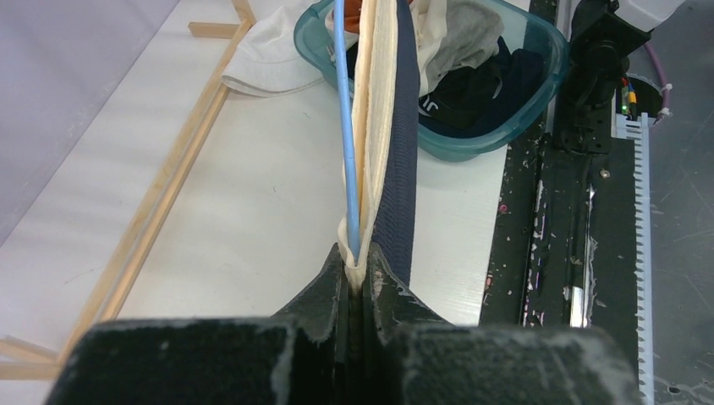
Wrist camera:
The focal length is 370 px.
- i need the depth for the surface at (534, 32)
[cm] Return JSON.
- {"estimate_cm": 49.6}
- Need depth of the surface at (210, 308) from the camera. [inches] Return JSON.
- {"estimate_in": 18.5}
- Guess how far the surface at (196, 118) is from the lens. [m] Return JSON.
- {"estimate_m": 0.574}
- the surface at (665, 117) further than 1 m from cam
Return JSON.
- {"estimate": false}
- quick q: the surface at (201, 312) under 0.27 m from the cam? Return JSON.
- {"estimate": false}
